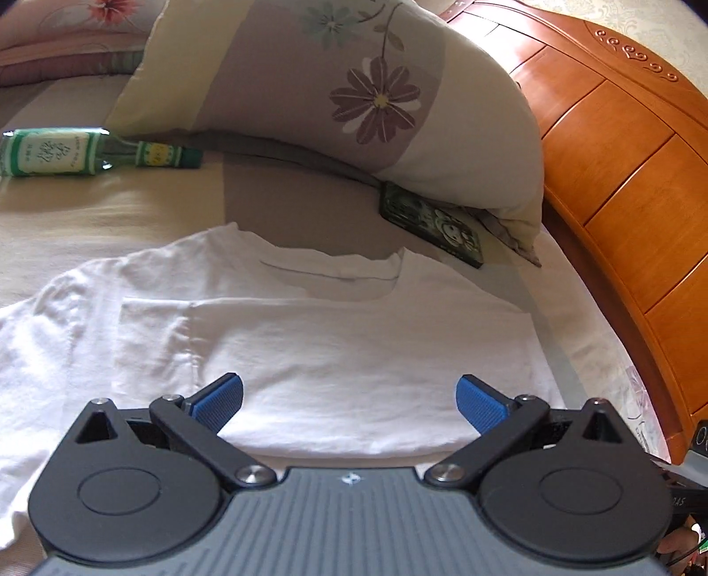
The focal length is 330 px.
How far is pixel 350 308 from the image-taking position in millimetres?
267

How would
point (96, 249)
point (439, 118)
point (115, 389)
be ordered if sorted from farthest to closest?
point (439, 118) → point (96, 249) → point (115, 389)

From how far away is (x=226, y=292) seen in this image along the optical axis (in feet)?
0.740

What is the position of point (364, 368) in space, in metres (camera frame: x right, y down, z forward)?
(0.010, 0.050, 0.238)

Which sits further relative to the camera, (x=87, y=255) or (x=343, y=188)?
(x=343, y=188)

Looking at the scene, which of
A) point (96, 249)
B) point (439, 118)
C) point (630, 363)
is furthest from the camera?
point (630, 363)

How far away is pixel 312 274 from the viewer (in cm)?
27.4

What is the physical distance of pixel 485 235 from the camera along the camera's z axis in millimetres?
488

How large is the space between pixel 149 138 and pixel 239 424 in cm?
31.1

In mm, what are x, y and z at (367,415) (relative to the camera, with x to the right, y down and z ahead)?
(11, 78, 214)

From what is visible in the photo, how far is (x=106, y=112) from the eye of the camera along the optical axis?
11.71 inches

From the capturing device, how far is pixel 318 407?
0.205 metres

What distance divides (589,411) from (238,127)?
0.381 metres

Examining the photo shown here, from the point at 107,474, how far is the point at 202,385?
134mm

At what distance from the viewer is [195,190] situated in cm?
28.1

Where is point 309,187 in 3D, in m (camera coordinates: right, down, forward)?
(-0.046, -0.127, 0.356)

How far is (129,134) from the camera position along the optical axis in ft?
0.868

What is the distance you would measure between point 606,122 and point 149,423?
3.257 feet

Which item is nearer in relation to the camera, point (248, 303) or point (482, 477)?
point (482, 477)

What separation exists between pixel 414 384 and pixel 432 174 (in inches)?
11.21

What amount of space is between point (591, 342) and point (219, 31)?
67.9 cm

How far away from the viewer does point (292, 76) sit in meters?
0.283

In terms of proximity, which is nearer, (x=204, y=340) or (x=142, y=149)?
(x=204, y=340)
